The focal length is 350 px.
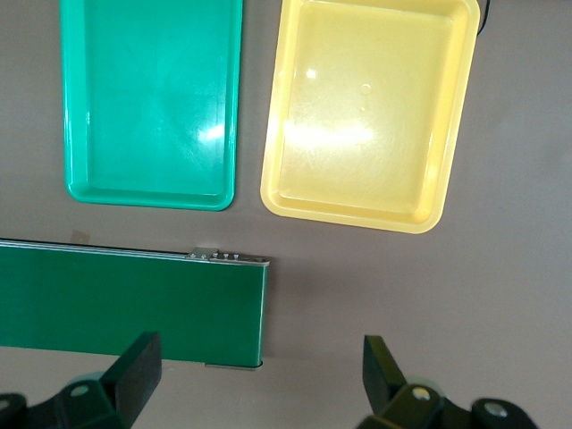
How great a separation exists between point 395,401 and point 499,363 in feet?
1.910

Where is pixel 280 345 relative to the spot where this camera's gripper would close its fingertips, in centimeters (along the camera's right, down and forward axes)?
(-0.2, 15.1, 39.8)

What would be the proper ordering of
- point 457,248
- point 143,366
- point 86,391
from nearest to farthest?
point 86,391, point 143,366, point 457,248

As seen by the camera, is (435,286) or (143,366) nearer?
(143,366)

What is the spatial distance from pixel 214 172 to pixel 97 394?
43.9 cm

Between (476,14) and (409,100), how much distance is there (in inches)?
5.20

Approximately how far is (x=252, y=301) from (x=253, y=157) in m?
0.210

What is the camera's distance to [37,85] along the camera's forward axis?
1.687 feet

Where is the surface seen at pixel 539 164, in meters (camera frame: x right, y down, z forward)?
(0.374, -0.077, 0.510)

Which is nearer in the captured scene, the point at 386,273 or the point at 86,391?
the point at 86,391

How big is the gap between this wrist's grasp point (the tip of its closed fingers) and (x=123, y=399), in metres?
0.066

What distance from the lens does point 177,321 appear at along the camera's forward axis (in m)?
0.487

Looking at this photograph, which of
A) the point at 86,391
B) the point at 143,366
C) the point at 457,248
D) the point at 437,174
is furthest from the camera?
the point at 457,248

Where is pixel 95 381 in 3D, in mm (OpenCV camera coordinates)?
(-62, 53, 110)

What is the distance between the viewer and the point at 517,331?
548 millimetres

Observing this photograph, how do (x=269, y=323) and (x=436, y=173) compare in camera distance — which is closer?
(x=436, y=173)

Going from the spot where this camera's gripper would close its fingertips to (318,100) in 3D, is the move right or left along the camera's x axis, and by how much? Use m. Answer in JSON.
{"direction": "right", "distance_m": 0.055}

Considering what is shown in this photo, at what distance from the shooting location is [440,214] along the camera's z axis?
49.9 cm

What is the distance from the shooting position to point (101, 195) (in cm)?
51.9

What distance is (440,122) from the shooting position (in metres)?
0.496

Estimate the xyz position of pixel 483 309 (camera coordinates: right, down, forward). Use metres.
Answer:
(0.310, 0.148, 0.544)

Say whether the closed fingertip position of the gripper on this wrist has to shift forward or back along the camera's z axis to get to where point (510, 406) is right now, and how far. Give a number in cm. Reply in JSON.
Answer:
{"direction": "back", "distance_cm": 6.8}

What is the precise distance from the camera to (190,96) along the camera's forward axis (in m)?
0.510

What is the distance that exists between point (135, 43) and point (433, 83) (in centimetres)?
43.8

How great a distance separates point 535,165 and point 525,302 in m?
0.214

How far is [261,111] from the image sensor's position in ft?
1.673

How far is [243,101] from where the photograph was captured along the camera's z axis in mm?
509
